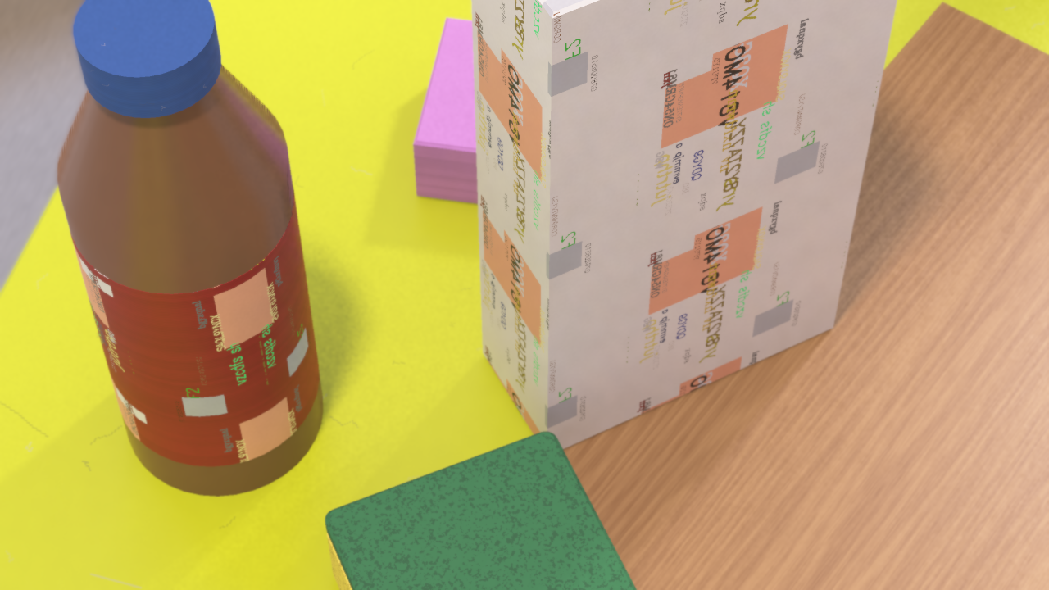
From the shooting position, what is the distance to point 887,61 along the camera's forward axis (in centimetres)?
65.9

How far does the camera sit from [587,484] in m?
0.571

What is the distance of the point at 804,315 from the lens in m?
0.586

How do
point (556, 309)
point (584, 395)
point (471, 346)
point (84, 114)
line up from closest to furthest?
point (84, 114)
point (556, 309)
point (584, 395)
point (471, 346)

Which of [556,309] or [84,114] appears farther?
[556,309]

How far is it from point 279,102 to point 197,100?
0.183m

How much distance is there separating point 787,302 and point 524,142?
118 mm

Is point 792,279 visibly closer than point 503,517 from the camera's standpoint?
No

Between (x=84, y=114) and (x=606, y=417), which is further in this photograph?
(x=606, y=417)

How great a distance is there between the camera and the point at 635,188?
19.70 inches

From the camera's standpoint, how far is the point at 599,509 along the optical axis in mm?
567

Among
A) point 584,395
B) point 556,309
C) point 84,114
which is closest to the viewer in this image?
point 84,114

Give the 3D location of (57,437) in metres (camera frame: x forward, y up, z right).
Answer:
(0.581, -0.038, -0.124)

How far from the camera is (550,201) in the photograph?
488 mm

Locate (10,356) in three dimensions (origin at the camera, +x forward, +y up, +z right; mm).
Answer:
(596, -17, -141)

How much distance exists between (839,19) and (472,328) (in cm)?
15.8

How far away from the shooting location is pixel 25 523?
0.566m

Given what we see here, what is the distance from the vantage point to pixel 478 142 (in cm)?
52.1

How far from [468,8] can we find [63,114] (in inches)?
42.68

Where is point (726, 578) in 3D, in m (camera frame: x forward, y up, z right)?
(0.555, -0.072, 0.051)

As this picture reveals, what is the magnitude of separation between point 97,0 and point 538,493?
0.532 ft

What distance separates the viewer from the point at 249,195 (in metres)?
0.488

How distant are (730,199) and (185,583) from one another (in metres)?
0.170
